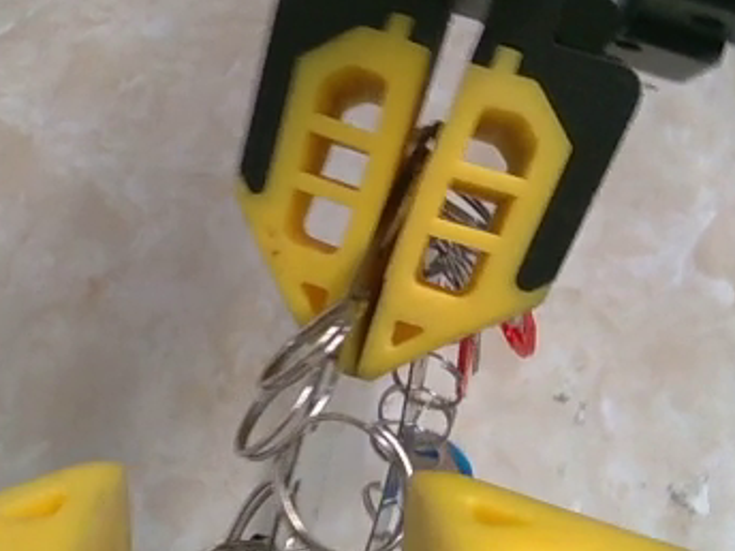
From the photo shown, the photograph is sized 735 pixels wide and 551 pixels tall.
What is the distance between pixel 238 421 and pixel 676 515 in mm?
167

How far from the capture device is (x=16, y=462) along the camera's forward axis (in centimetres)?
34.7

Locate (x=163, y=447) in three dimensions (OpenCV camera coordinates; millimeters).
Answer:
(-85, 71, 347)

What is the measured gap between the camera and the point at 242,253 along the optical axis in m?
0.40

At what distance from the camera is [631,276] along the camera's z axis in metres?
0.38

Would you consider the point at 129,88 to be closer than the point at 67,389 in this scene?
No

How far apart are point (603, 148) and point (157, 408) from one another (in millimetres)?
270

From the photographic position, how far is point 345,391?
356mm

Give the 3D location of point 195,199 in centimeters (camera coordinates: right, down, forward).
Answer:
(-8.8, -3.9, 42.3)

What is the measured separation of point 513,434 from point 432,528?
0.26m

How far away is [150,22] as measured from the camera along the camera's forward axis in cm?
51.1

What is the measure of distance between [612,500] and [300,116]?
23.7cm

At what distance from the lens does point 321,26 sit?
13.0 centimetres

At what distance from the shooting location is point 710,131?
419 mm

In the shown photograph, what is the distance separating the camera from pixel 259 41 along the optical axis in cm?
49.1

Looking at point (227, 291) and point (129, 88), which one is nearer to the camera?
point (227, 291)

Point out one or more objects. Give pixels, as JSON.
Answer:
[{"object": "red tag", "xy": [520, 334]}, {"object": "keyring", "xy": [302, 411]}]
